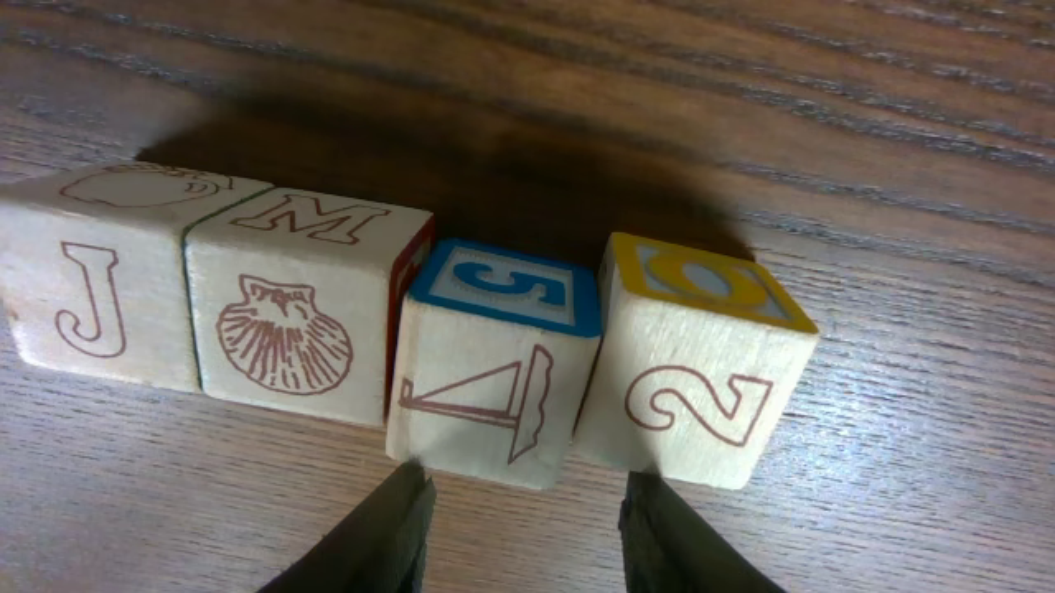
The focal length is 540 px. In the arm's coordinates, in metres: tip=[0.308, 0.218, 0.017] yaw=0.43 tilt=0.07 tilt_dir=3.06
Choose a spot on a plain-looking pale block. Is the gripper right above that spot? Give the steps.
Plain-looking pale block: pixel (709, 345)
Going straight down, the gripper lands at: (530, 405)
Gap right in the image ≈ 0.027 m
Gap up in the image ≈ 0.033 m
Image right, in the arm's axes = (cos(yaw), sin(yaw)) = (cos(0.43), sin(0.43)) = (0.909, 0.417)
Image up, in the arm's axes = (-sin(yaw), cos(yaw)) = (-0.417, 0.909)
Move = gap right · image right + gap up · image up = 0.027 · (0.909, 0.417) + 0.033 · (-0.417, 0.909) = (0.011, 0.041) m
Goal = tip + move = (0.308, 0.218) + (0.011, 0.041) = (0.319, 0.259) m
Distance to move = √(0.011² + 0.041²) = 0.042 m
Lined up (within 0.02 m)? 0.042 ≥ 0.02, so no
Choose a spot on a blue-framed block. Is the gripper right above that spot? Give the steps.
Blue-framed block: pixel (497, 282)
Going straight down, the gripper lands at: (530, 405)
Gap right in the image ≈ -0.005 m
Gap up in the image ≈ 0.037 m
Image right, in the arm's axes = (cos(yaw), sin(yaw)) = (cos(0.43), sin(0.43)) = (0.909, 0.417)
Image up, in the arm's axes = (-sin(yaw), cos(yaw)) = (-0.417, 0.909)
Move = gap right · image right + gap up · image up = -0.005 · (0.909, 0.417) + 0.037 · (-0.417, 0.909) = (-0.020, 0.032) m
Goal = tip + move = (0.308, 0.218) + (-0.020, 0.032) = (0.288, 0.250) m
Distance to move = √((-0.020)² + 0.032²) = 0.038 m
Lined up (within 0.02 m)? 0.038 ≥ 0.02, so no
